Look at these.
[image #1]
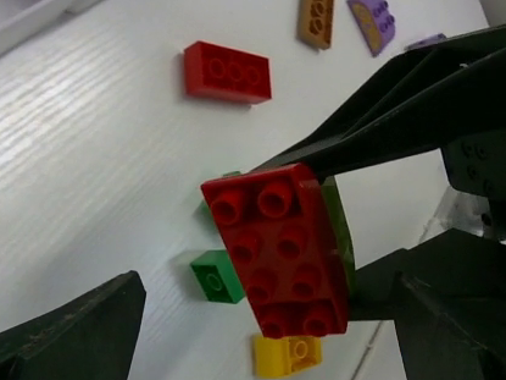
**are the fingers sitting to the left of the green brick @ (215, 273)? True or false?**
false

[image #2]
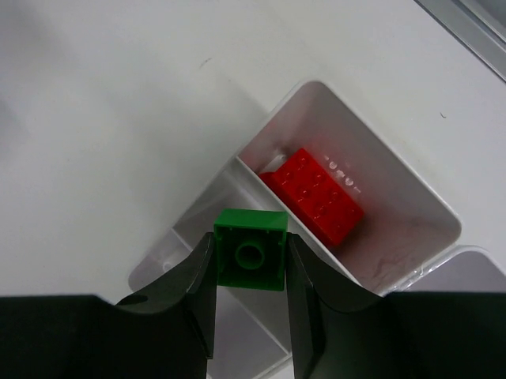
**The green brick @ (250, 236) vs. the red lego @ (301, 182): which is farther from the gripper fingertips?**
the red lego

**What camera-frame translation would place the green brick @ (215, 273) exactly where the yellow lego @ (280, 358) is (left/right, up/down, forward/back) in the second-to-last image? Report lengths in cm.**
right: 4.3 centimetres / down: 6.7 centimetres / forward: 3.5 centimetres

